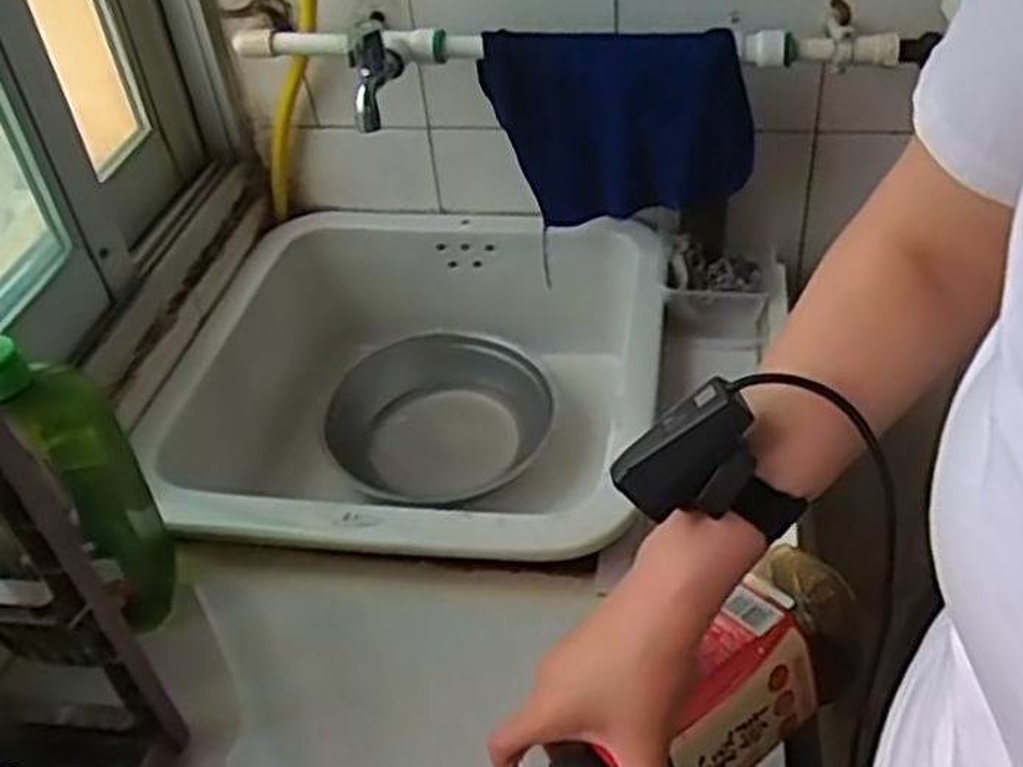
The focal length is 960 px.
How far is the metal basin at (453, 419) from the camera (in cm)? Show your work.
Edge pixels: (323, 418), (554, 418)
True size ≈ 24.0 cm
Size in the image = 554 - 323 = 231 px
Depth = focal length · true size / size in the image = 960 · 24.0 / 231 = 99.7 cm
